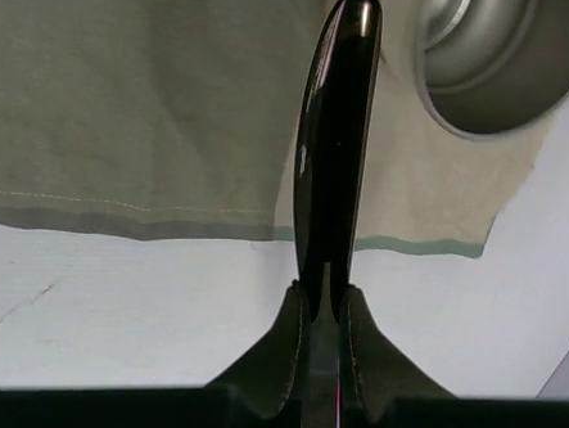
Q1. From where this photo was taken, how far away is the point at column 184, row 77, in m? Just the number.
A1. 0.222

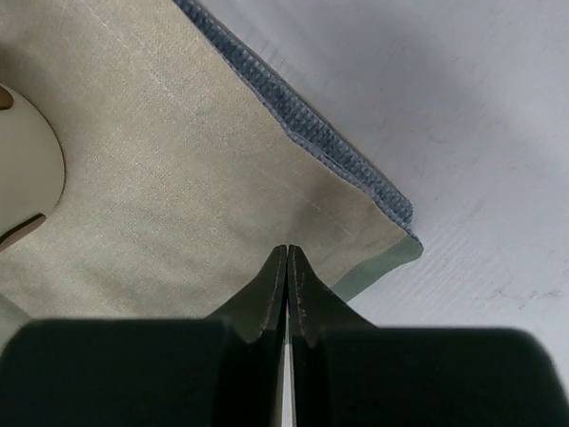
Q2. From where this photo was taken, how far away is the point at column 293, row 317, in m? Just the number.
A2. 0.080

